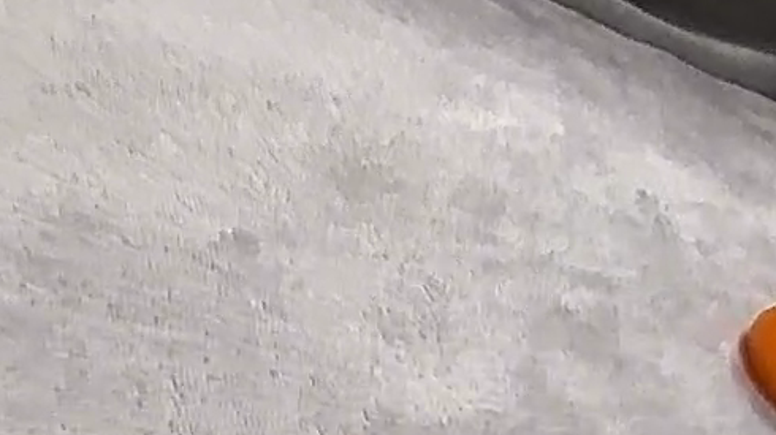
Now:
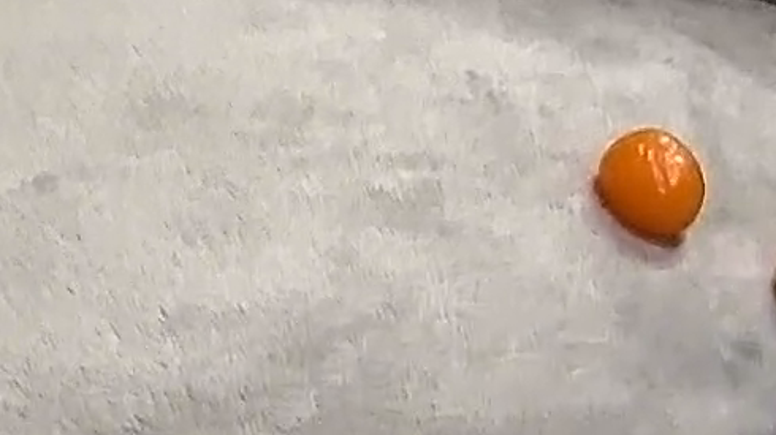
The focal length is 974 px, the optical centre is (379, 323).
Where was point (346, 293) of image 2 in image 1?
[535, 419]
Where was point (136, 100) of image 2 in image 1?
[336, 160]
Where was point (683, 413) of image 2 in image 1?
out of view
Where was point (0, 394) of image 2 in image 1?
out of view
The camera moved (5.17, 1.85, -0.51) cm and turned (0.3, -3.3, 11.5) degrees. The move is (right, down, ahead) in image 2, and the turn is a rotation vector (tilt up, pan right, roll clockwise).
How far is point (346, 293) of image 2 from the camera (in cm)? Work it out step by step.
Match in image 1: (535, 419)
Lens distortion: small
Without the rotation = (535, 419) rotated by (-0.3, 3.3, -11.5) degrees = (610, 386)
Disparity in x = 610 - 346 = 264 px
Pixels from centre = 610 - 379 = 231 px
Depth = (focal length * move right - pixels from centre * move ahead) / disparity = (974 * 5.17 - 231 * (-0.51)) / 264 = (5035.58 - (-117.81)) / 264 = 5153.39 / 264 = 19.5 cm
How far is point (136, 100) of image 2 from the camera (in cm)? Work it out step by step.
Match in image 1: (336, 160)
Lens distortion: too large to triangulate
Estimated depth ≈ 21.5 cm
